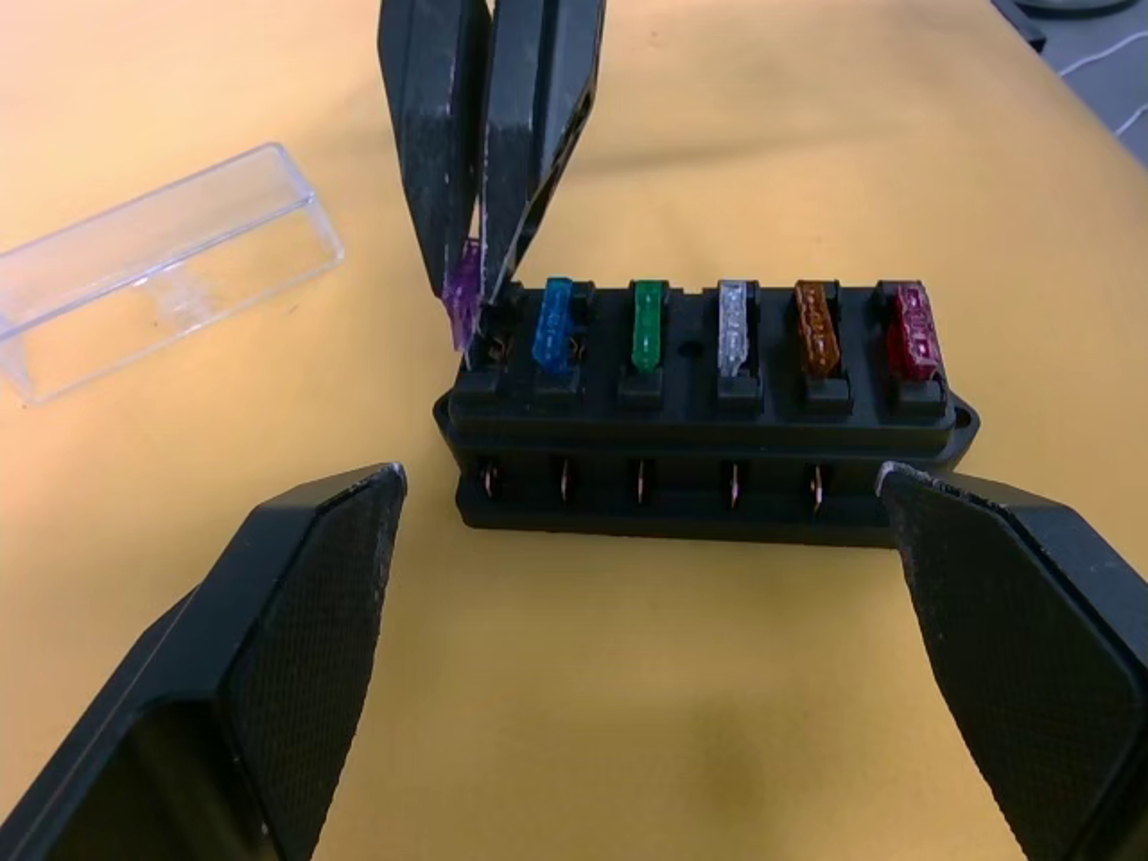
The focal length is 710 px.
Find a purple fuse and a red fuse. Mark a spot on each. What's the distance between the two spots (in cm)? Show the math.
Purple fuse: pixel (460, 291), depth ≈ 12.5 cm
Red fuse: pixel (910, 336), depth ≈ 12.6 cm
Offset in the image plane ≈ 8.1 cm
Depth offset = 12.6 − 12.5 = 0.1 cm
Total distance = √(offset in the image plane² + depth offset²) = √(8.1² + 0.1²) = 8.1 cm
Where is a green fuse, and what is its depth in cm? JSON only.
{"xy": [648, 291], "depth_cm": 13.4}
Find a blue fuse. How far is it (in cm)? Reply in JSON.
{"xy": [551, 336], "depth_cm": 13.1}
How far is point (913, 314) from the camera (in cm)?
13.0
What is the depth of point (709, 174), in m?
0.213
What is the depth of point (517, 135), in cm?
11.0
